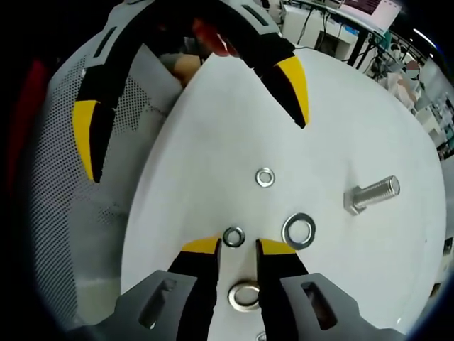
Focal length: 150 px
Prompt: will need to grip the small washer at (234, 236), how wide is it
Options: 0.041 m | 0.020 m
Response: 0.020 m

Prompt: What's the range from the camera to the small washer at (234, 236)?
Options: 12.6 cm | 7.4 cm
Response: 12.6 cm

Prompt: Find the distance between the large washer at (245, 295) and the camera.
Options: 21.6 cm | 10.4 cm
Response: 10.4 cm

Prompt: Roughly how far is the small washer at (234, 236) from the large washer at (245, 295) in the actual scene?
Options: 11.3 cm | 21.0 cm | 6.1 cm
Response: 6.1 cm

